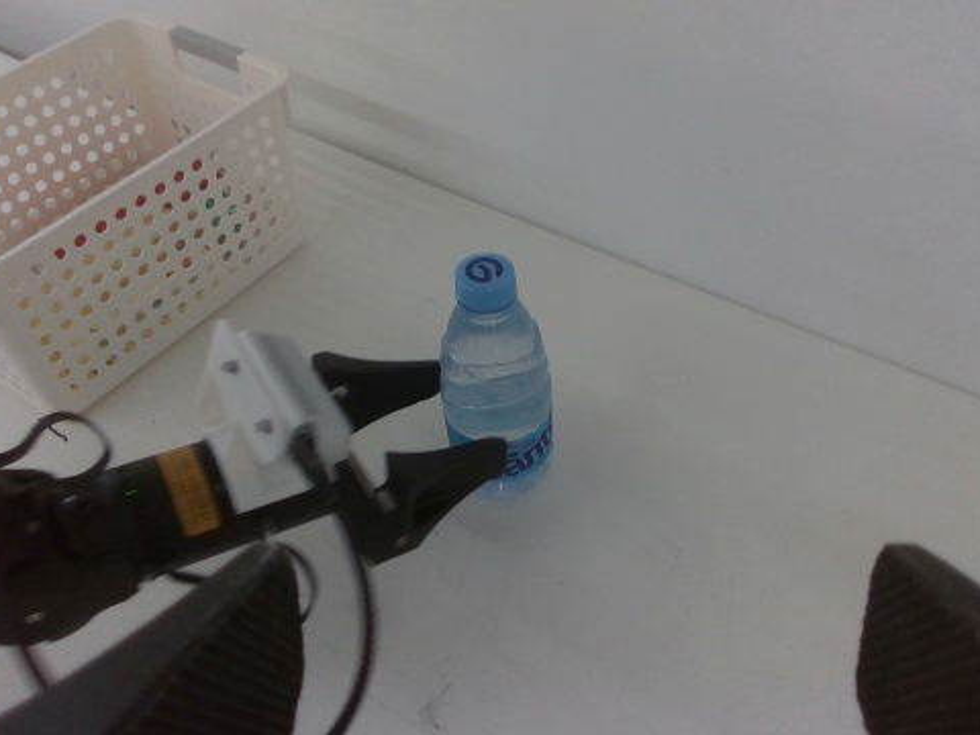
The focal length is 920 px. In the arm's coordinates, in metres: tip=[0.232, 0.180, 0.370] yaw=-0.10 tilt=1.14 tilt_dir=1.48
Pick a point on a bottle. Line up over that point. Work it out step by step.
Bottle: pixel (497, 378)
Where the gripper would land: below the picture
Gap right in the picture ≈ -0.030 m
Gap up in the picture ≈ 0.285 m
Picture right, in the arm's axes = (cos(yaw), sin(yaw)) = (cos(-0.10), sin(-0.10)) = (0.995, -0.100)
Picture up, in the arm's axes = (-sin(yaw), cos(yaw)) = (0.100, 0.995)
Move = gap right × picture right + gap up × picture up = -0.030 × (0.995, -0.100) + 0.285 × (0.100, 0.995) = (-0.001, 0.287) m
Goal = tip + move = (0.232, 0.180) + (-0.001, 0.287) = (0.231, 0.467) m
Distance to move = √((-0.001)² + 0.287²) = 0.287 m
Lined up before the move (within 0.02 m)? 0.287 ≥ 0.02, so no
